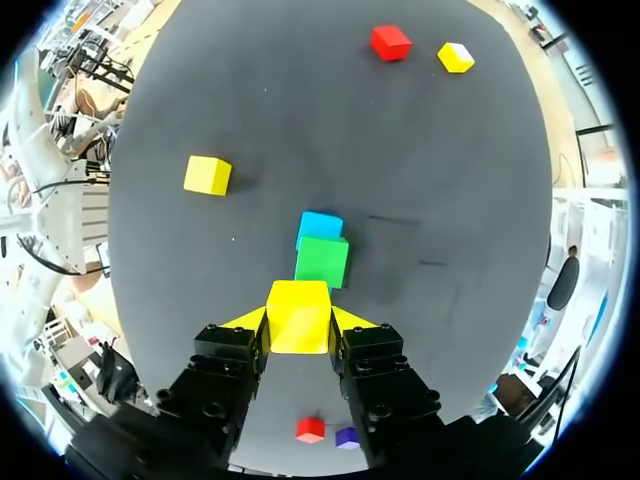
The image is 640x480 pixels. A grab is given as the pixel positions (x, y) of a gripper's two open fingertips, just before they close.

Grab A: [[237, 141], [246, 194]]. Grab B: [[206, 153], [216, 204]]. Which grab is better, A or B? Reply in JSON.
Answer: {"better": "B", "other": "slips"}

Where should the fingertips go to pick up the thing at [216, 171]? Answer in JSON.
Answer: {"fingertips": [[184, 178], [247, 176]]}

